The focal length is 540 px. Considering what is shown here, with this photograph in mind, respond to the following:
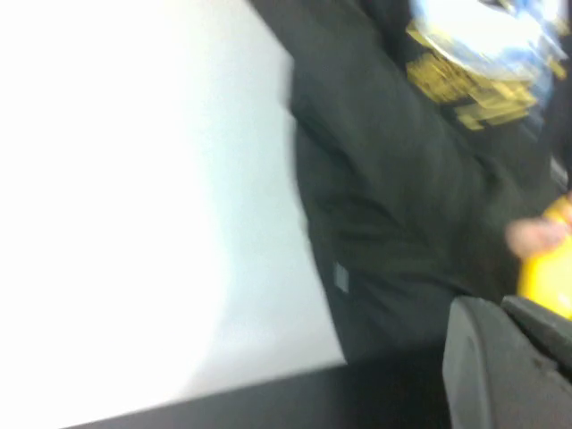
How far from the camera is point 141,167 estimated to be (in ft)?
2.444

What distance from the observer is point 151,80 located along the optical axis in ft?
2.430

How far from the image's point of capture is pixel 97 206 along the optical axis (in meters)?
0.734

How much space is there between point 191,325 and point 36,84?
386 millimetres

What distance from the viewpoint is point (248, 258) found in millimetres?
793

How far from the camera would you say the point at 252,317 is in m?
0.799

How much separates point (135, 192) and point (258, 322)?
25.8cm

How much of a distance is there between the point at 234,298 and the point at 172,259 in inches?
4.28

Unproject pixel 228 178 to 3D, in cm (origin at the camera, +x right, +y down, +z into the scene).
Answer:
(-7.8, -6.3, 77.6)

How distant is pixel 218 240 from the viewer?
0.779 meters

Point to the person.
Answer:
[402, 179]

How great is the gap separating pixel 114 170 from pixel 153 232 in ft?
0.326

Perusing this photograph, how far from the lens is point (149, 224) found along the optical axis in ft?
2.472

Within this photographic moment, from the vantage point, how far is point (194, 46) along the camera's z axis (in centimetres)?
75.3

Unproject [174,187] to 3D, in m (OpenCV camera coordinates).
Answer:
(-0.151, -0.049, 0.758)
